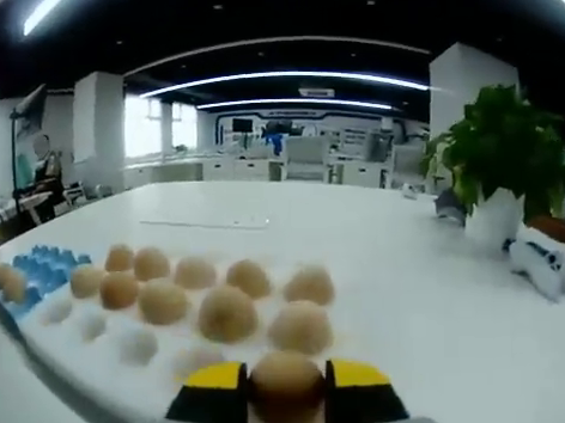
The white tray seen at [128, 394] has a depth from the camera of 9.5 centimeters.
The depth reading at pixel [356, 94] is 575.1 centimeters.
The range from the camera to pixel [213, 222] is 51.3 centimeters.
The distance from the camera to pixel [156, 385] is 10.5 centimeters.
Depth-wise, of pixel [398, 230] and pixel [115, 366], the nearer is pixel [115, 366].
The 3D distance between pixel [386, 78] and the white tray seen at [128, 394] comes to 544.3 centimeters.
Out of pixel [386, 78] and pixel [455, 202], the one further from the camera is pixel [386, 78].
